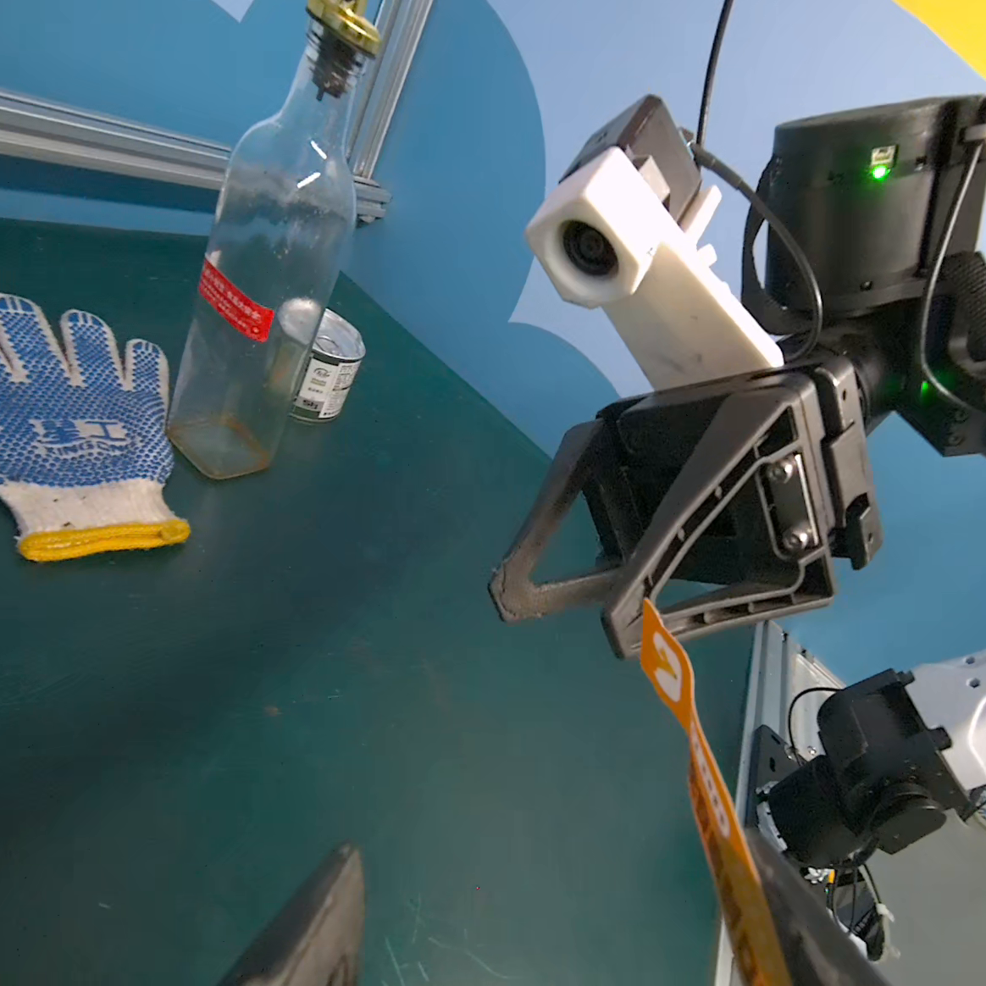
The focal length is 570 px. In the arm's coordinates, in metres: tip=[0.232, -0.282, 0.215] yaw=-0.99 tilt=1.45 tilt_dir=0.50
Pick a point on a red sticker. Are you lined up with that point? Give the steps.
Red sticker: pixel (236, 301)
Going straight down, the gripper lands: below the picture
Gap right in the picture ≈ -0.151 m
Gap up in the picture ≈ 0.273 m
Picture right, in the arm's axes = (cos(yaw), sin(yaw)) = (cos(-0.99), sin(-0.99)) = (0.549, -0.836)
Picture up, in the arm's axes = (-sin(yaw), cos(yaw)) = (0.836, 0.549)
Move = gap right × picture right + gap up × picture up = -0.151 × (0.549, -0.836) + 0.273 × (0.836, 0.549) = (0.145, 0.276) m
New position = tip + move = (0.232, -0.282) + (0.145, 0.276) = (0.377, -0.006) m
Distance to move = √(0.145² + 0.276²) = 0.312 m
Lined up (within 0.02 m)? 0.312 ≥ 0.02, so no
